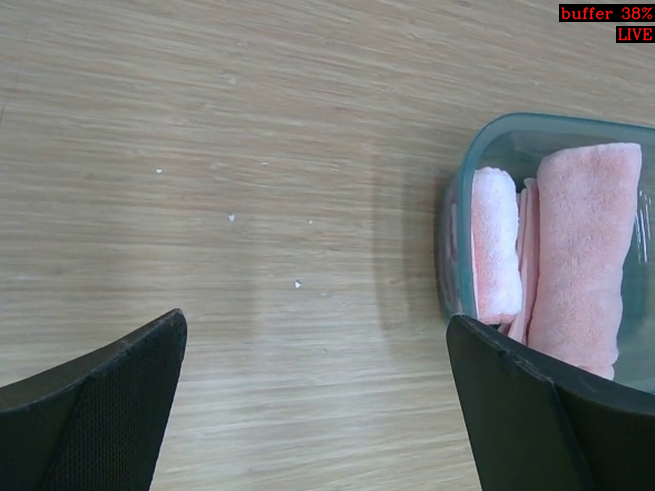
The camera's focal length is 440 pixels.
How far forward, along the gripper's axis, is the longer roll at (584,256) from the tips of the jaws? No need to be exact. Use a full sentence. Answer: Along the gripper's pointing direction, the longer roll at (584,256) lies ahead of the fingertips by 6 in.
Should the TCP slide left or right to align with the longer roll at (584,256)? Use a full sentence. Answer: The side of the gripper that the longer roll at (584,256) is on is the right.
